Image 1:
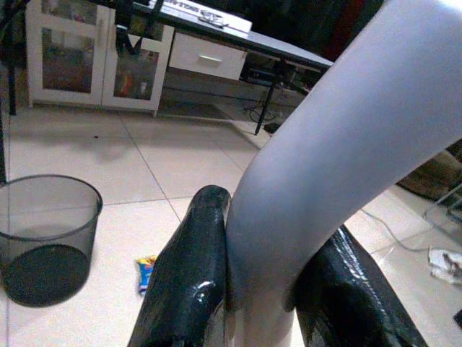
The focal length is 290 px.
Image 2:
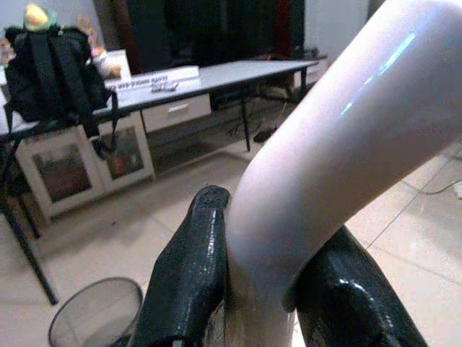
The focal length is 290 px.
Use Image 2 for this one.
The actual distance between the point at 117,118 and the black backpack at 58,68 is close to 22.7 centimetres.
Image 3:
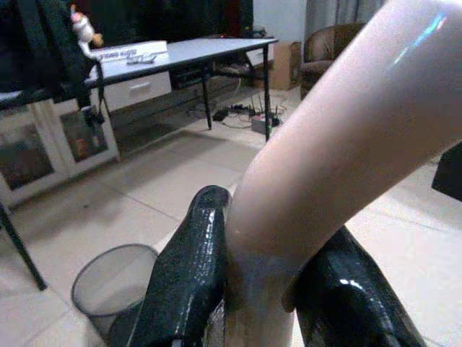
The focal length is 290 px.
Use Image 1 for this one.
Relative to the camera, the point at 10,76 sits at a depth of 123.7 centimetres.
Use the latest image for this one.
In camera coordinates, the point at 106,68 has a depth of 108.4 centimetres.
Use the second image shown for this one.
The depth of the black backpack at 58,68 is 81.5 centimetres.
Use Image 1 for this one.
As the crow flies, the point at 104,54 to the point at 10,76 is 40.1 centimetres.
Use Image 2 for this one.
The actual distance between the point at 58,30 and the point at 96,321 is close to 83.7 centimetres.
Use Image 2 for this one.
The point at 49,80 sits 79.5 centimetres from the camera.
